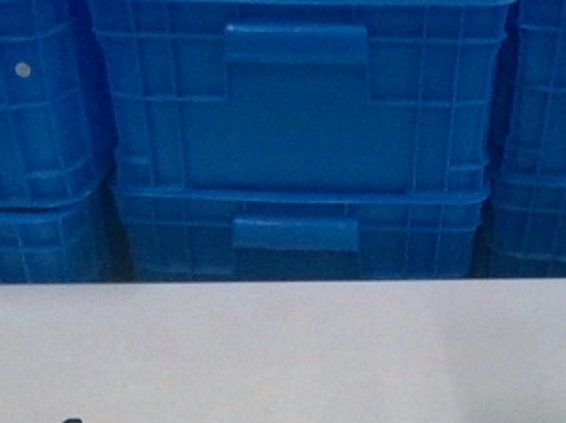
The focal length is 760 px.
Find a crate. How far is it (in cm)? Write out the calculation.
Pixel: (348, 89)
Opposite edges: (105, 55), (494, 59)
Apparent size = sqrt((494 - 105)**2 + (59 - 55)**2) = 389 px
Real size ~ 29.1 cm
Distance from the camera = focal length * real size / apparent size = 760 * 29.1 / 389 = 56.9 cm
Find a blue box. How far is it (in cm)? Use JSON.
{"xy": [553, 230], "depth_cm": 67.6}
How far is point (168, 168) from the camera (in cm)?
61.4
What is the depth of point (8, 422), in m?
0.463
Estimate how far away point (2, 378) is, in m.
0.498
